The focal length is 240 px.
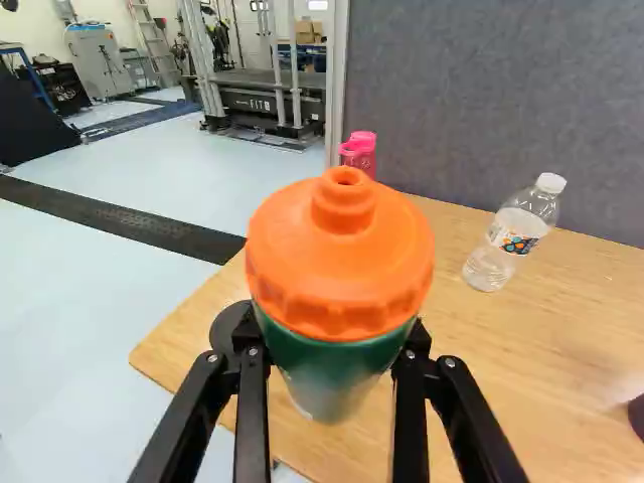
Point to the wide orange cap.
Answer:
(340, 258)

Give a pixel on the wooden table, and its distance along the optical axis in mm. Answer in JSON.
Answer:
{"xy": [503, 362], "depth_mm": 313}

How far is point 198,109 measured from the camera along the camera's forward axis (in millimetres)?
4074

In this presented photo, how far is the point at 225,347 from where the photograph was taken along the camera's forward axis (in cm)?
31.8

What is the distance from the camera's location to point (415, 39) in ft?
1.568

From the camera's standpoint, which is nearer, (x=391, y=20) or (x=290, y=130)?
(x=391, y=20)

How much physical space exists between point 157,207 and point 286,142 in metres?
1.640

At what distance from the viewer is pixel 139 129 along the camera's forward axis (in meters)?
3.245

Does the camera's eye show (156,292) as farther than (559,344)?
Yes

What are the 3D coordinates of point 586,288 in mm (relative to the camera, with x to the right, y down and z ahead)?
(451, 67, 413)

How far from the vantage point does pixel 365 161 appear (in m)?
0.465

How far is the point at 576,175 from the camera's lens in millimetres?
493

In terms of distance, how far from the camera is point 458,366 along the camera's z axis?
117 mm

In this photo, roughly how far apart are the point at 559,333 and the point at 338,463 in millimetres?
359

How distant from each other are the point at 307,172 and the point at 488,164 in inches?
75.89

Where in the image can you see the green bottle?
[338, 364]

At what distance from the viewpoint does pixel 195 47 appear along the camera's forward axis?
2367 millimetres

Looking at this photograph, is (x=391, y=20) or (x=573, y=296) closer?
(x=573, y=296)

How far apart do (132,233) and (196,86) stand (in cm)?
219.9

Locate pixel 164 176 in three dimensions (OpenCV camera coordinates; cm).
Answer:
(-155.1, -69.0, 220.8)
